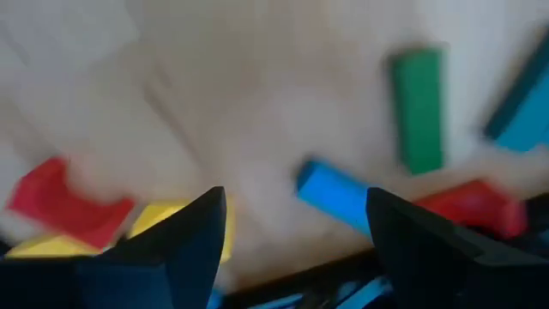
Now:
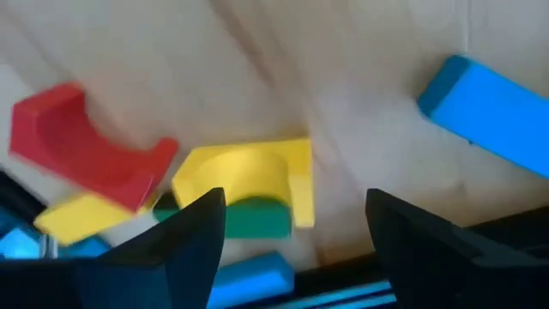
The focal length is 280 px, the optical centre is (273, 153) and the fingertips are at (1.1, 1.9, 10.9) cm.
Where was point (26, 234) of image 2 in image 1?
out of view
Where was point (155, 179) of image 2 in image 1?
[117, 225]
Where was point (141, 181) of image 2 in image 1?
[106, 227]
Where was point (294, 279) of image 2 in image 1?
[221, 299]
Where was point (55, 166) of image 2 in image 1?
[41, 217]
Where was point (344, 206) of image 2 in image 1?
[257, 244]
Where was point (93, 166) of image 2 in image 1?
[71, 218]
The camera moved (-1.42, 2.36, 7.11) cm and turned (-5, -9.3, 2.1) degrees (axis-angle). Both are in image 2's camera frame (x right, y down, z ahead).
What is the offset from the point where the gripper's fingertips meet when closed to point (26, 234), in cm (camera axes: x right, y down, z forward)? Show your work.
Same point in image 1: out of view, so can't triangulate
Estimated depth: about 18.8 cm
Right of the camera: about -16.8 cm
Down from the camera: about 5.5 cm
From the fingertips = (right, down, depth) - fingertips = (-16.8, 5.5, 18.8) - (1.1, 1.9, 10.9) = (-17.9, 3.6, 7.9) cm
Between the fingers? no
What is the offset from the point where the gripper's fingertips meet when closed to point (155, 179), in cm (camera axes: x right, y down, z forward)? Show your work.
Same point in image 1: (117, 225)
Lens distortion: small
With the camera's turn undone = (117, 225) rotated by (5, 9.3, -2.1) degrees = (176, 200)
Disparity in x = 176 - 155 = 21 px
Pixels from centre = 176 - 273 = -97 px
Depth = (focal length * move right - pixels from centre * move ahead) / disparity = (280 * (-1.42) - (-97) * 7.11) / 21 = (-397.6 - (-689.67)) / 21 = 292.07 / 21 = 13.9 cm
Right of the camera = (x - centre x) * depth / focal length = (155 - 273) * 13.9 / 280 = -5.9 cm
Down from the camera = (y - centre y) * depth / focal length = (179 - 153) * 13.9 / 280 = 1.3 cm
From the fingertips = (right, down, depth) - fingertips = (-5.9, 1.3, 13.9) - (1.1, 1.9, 10.9) = (-7.0, -0.6, 3.0) cm
Between the fingers? no
